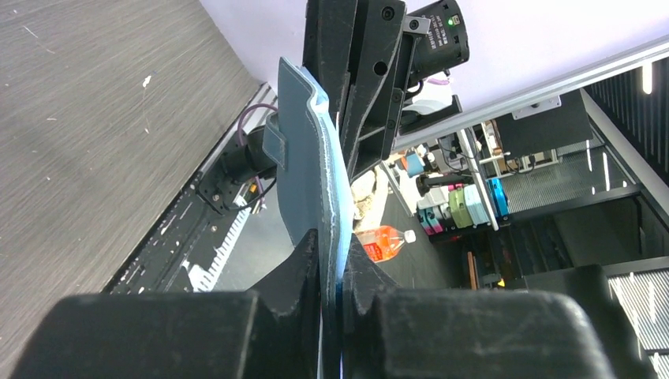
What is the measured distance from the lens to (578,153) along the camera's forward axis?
511.6cm

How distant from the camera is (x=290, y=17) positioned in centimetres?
74.1

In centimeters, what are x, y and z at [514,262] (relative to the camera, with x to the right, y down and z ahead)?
(269.6, 105.7, 506.2)

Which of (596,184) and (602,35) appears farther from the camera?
(596,184)

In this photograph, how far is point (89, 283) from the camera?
39.3 centimetres

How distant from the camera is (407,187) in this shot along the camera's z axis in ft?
5.241

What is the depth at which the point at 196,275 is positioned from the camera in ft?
1.712

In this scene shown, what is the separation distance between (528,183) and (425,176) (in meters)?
4.453

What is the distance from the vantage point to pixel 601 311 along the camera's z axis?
343.4 cm

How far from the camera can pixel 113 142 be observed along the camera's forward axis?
0.469 m

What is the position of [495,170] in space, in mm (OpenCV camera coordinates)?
(2631, -351, 5532)

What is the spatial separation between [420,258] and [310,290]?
16.195 feet

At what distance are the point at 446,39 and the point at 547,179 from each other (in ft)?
18.937

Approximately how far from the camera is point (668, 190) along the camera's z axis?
409.9 cm

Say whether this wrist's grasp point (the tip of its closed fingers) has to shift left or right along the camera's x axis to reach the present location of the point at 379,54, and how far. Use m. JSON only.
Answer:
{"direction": "right", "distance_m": 0.028}

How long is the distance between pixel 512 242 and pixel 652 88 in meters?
2.537

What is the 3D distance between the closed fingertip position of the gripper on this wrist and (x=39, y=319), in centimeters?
37.8

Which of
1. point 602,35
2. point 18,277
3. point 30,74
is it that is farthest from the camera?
point 602,35

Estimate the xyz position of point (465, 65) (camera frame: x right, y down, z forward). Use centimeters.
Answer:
(29.1, -27.8, 75.0)

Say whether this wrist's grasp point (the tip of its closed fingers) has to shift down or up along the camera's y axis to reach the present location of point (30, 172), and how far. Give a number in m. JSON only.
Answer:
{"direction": "up", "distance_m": 0.039}

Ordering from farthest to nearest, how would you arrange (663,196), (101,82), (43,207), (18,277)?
(663,196) > (101,82) > (43,207) > (18,277)

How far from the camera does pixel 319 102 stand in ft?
0.446

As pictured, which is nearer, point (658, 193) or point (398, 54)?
point (398, 54)

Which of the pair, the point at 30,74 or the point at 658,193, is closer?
the point at 30,74

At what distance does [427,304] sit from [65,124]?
20.79 inches

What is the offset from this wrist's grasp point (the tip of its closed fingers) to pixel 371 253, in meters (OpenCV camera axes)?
(0.099, 0.140, 0.729)

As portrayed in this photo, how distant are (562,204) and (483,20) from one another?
5052 millimetres
